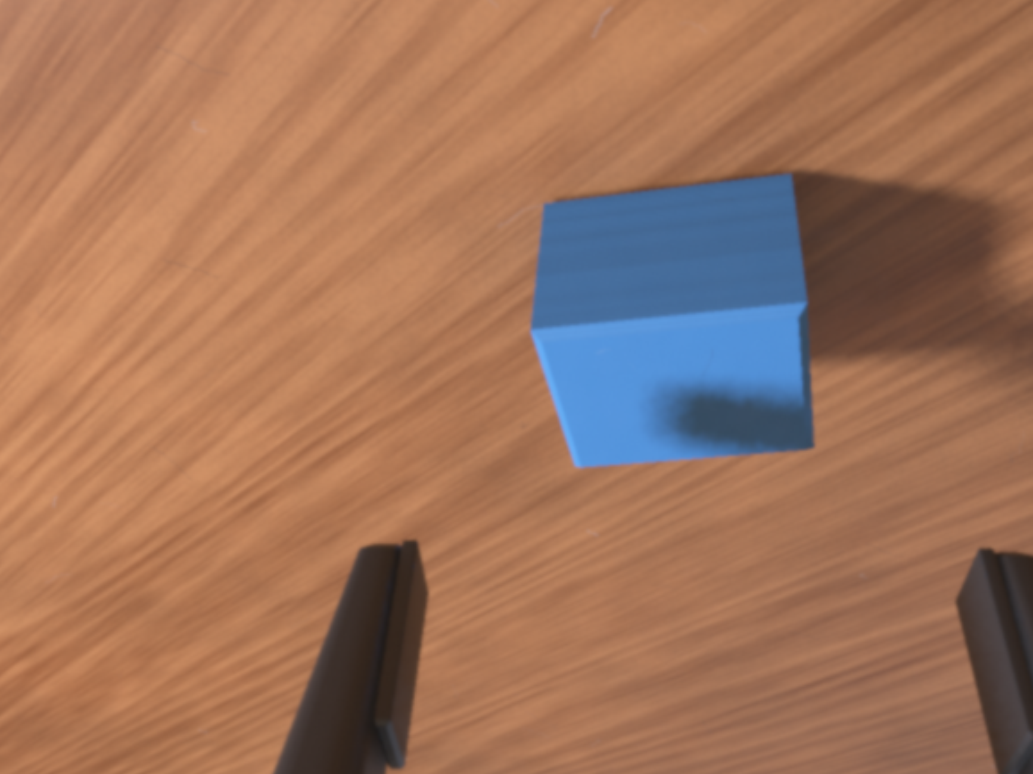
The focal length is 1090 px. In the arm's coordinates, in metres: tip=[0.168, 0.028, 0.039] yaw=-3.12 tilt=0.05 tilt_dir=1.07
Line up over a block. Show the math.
Block: pixel (676, 322)
Going straight down, the gripper lands at: (688, 381)
Offset right in the picture ≈ -0.002 m
Offset up in the picture ≈ 0.010 m
Picture right, in the arm's axes = (cos(yaw), sin(yaw)) = (cos(-3.12), sin(-3.12)) = (-1.000, -0.022)
Picture up, in the arm's axes = (-sin(yaw), cos(yaw)) = (0.022, -1.000)
Move = offset right · picture right + offset up · picture up = -0.002 · (-1.000, -0.022) + 0.010 · (0.022, -1.000) = (0.002, -0.010) m
Goal = tip + move = (0.168, 0.028) + (0.002, -0.010) = (0.170, 0.018) m
Distance to move = √(0.002² + (-0.010)²) = 0.010 m
Lined up already (within 0.02 m)? 0.010 < 0.02, so yes
